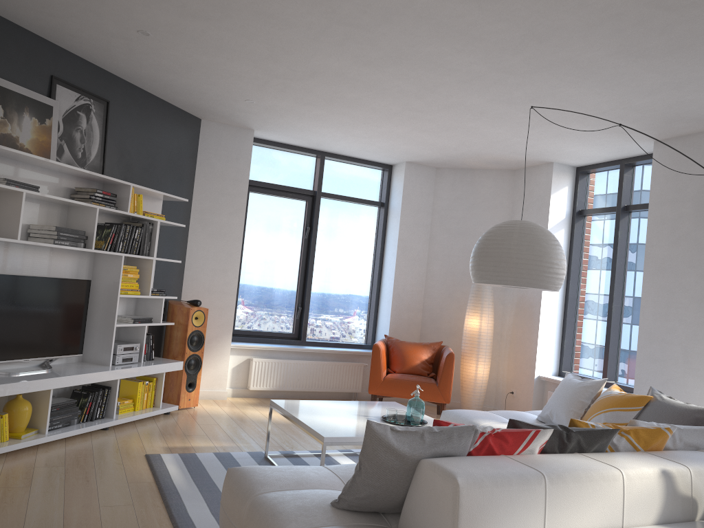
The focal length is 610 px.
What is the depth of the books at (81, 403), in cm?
487.0
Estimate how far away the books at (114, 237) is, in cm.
513.1
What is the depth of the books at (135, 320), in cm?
552.8
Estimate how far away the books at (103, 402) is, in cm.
504.6
